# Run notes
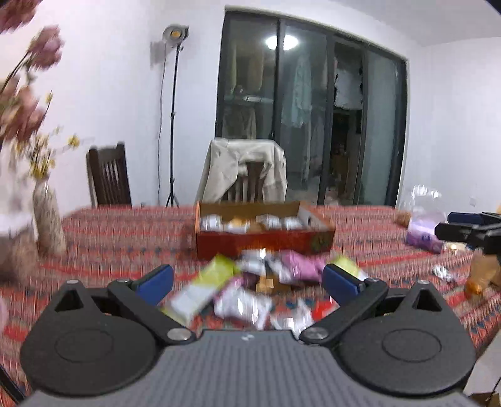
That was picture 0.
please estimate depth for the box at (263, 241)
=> 0.50m
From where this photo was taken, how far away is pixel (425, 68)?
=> 2.03m
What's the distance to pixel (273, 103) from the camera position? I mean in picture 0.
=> 2.14m
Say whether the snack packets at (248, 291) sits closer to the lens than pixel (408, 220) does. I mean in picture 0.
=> yep
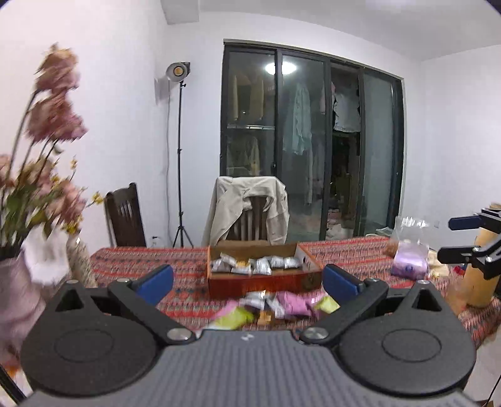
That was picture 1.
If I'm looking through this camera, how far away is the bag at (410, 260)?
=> 0.65m
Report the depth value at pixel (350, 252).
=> 0.90m
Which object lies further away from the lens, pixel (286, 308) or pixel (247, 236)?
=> pixel (247, 236)
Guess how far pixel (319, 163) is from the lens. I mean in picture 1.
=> 2.62m
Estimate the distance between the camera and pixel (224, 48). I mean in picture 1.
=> 1.93m
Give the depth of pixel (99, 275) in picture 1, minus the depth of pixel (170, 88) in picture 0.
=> -1.03m
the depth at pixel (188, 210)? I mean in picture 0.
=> 0.80m
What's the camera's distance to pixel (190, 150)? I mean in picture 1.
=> 2.00m
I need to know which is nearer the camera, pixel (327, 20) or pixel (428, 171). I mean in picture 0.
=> pixel (327, 20)
